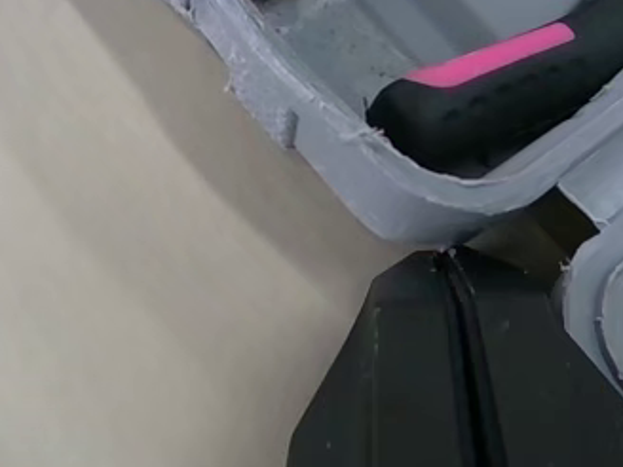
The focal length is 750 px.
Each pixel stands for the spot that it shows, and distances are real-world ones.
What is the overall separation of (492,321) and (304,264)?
3.0 centimetres

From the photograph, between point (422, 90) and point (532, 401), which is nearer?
point (532, 401)

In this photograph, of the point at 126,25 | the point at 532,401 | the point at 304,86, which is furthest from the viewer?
the point at 126,25

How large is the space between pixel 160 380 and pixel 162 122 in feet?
0.115

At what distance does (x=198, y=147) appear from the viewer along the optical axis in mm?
103

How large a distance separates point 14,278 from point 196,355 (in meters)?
0.023

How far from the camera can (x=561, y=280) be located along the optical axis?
8.6 centimetres

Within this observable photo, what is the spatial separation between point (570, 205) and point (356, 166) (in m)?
0.028

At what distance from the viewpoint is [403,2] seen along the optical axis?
0.376ft

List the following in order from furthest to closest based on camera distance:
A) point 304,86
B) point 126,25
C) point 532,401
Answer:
point 126,25 > point 304,86 > point 532,401

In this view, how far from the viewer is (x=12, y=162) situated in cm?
9.7

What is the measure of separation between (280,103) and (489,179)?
0.089 feet

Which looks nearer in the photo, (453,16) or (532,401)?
(532,401)

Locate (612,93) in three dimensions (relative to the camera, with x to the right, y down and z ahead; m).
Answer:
(0.042, -0.020, 0.102)

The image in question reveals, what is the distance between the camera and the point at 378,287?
3.55 inches

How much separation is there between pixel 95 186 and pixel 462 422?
57 millimetres

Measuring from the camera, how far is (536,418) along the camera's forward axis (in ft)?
0.207

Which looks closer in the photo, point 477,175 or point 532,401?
point 532,401

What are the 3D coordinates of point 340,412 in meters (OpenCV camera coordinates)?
(0.003, 0.017, 0.071)

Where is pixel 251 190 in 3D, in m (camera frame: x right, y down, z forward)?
(-0.008, -0.006, 0.102)

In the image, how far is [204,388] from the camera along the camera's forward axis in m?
0.090

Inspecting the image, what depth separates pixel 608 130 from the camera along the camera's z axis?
96 mm

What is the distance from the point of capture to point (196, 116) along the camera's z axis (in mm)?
105
